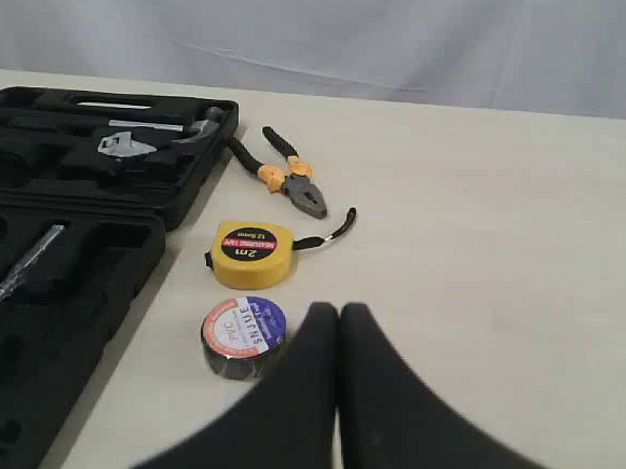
Prompt: Estimate the extra distance from the camera to the spot at [575, 150] compared with the spot at [298, 222]. I need it in centimeters.
Response: The spot at [575, 150] is farther by 11.3 centimeters.

Prompt: Estimate the extra distance from the camera to the spot at [606, 238] compared with the spot at [144, 389]. I need it in centimeters.
Response: The spot at [606, 238] is farther by 12.0 centimeters.

Prompt: Estimate the extra distance from the camera to the spot at [10, 192] compared with the spot at [399, 307]. I need it in centimeters.
Response: The spot at [10, 192] is farther by 5.8 centimeters.

Prompt: Find the distance between the spot at [579, 106] and the spot at [606, 238]. I need it in centimeters.
Response: Best guess: 48.2 centimeters.

Prompt: Estimate depth: the spot at [579, 106]. I need it in centimeters.
Response: Close to 83.5 centimeters.

Prompt: If you stretched a string from the spot at [575, 150] straight to the spot at [399, 307], how long would it be? I need it in centimeters.
Response: The distance is about 32.3 centimeters.

Prompt: How far is it from the spot at [298, 222] over to the spot at [144, 389]? I need it in centimeters.
Response: They're about 18.6 centimeters apart.

